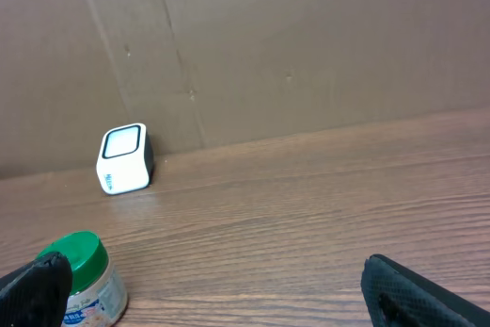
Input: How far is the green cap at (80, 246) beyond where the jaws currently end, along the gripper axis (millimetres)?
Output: ~158 millimetres.
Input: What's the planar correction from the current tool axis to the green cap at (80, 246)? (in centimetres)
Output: Left by 13.4 centimetres, down by 13.0 centimetres.
